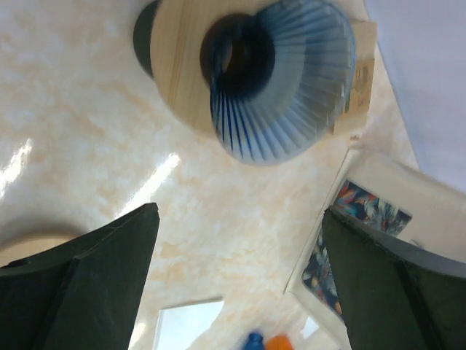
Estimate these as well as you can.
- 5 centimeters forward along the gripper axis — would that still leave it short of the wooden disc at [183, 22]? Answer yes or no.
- yes
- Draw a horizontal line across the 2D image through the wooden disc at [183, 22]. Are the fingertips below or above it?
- below
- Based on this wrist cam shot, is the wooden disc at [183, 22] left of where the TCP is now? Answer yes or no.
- yes
